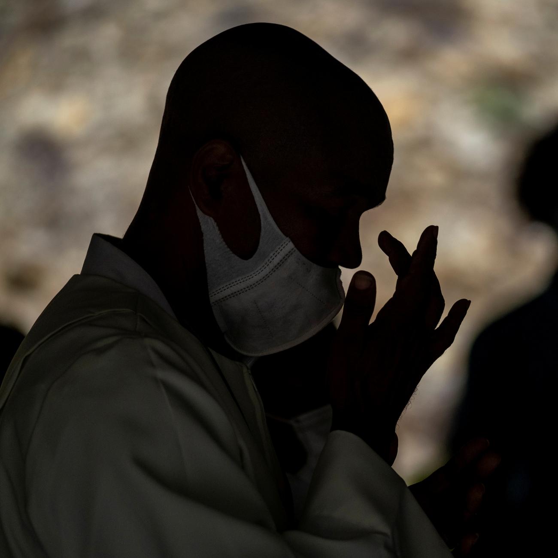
<question>distance from camera to the white face mask near (267, 288), in cm?</question>
<answer>102.8 cm.</answer>
<question>Need depth of point (155, 451) from the camera. Use cm.</question>
<answer>Its depth is about 82.3 cm.</answer>
<question>Does the camera see point (124, 402) from a shorter distance than point (290, 118)?</question>
<answer>yes</answer>
